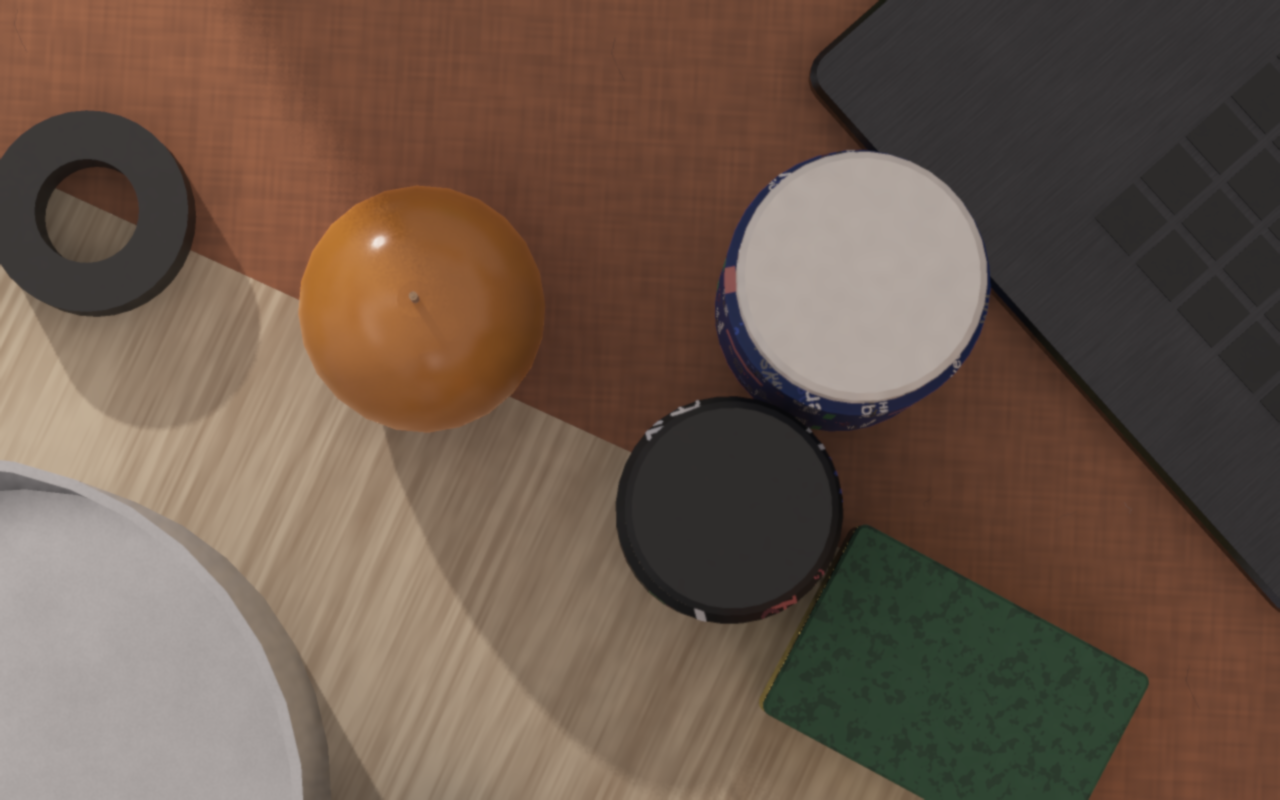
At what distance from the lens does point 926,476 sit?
999 millimetres

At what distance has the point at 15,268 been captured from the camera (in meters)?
0.982

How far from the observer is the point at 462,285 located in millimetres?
935

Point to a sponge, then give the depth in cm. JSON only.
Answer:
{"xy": [948, 682], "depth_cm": 96.0}

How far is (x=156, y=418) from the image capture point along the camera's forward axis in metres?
0.998

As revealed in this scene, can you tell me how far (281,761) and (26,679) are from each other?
8.3 cm

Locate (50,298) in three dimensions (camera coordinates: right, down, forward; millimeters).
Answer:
(-180, -31, 981)

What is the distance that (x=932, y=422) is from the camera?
3.282 feet

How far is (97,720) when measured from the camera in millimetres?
989

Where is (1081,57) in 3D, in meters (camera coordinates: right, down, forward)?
(0.137, -0.106, 0.996)

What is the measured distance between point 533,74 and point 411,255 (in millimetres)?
99

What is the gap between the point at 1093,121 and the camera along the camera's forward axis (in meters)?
0.994

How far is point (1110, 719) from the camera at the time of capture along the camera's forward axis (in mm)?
959

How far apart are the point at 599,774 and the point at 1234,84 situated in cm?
29.0

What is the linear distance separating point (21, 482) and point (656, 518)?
19.2 cm
